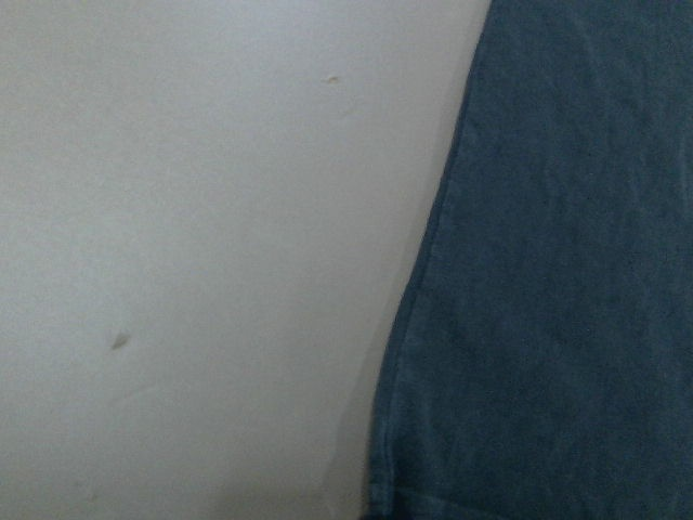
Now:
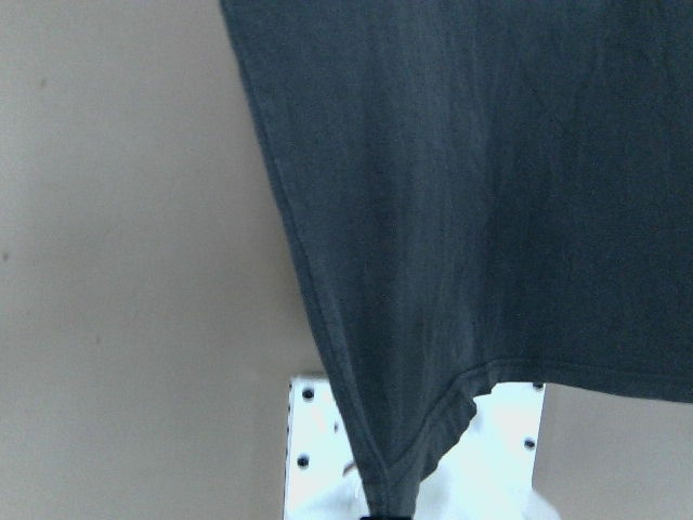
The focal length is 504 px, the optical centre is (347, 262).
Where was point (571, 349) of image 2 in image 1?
out of view
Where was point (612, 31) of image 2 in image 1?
out of view
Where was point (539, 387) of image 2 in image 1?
out of view
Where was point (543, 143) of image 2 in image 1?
out of view
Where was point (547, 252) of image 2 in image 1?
out of view
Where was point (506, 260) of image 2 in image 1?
out of view
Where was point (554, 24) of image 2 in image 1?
out of view
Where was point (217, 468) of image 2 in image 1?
out of view
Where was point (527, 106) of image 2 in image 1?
out of view
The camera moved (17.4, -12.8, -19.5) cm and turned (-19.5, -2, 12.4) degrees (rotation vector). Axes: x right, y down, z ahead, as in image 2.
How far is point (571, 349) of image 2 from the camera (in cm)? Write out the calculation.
Match in image 1: out of view, so can't triangulate
Depth by eye ≈ 40.5 cm
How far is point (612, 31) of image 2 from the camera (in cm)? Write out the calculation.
Match in image 1: out of view, so can't triangulate
Depth by eye ≈ 40.9 cm
